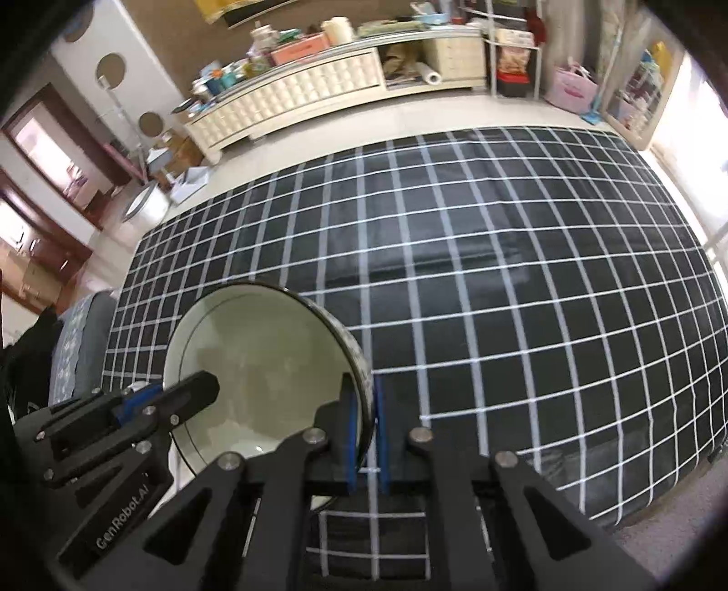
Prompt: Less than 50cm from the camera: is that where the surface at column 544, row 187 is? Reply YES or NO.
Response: YES

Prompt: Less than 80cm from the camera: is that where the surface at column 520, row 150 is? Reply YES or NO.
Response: YES

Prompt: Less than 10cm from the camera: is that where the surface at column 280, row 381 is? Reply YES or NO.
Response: NO

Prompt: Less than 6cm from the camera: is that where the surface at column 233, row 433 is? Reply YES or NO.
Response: NO

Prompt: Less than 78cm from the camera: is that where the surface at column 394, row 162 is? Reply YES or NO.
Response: YES

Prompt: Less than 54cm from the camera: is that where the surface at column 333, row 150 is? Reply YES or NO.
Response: NO

